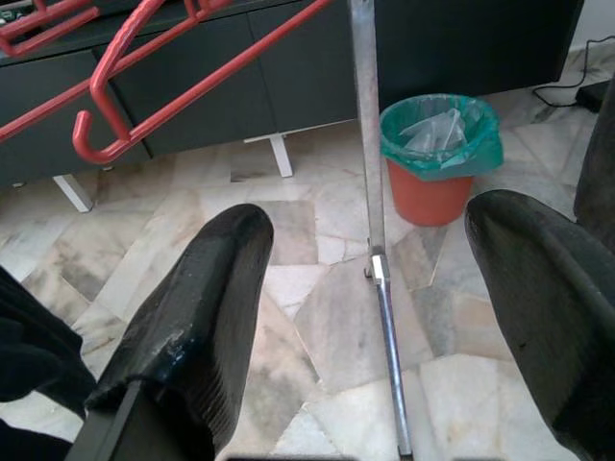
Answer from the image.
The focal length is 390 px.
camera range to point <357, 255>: 98.6cm
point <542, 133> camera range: 117.5cm
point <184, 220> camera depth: 119.9cm
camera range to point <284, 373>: 81.4cm
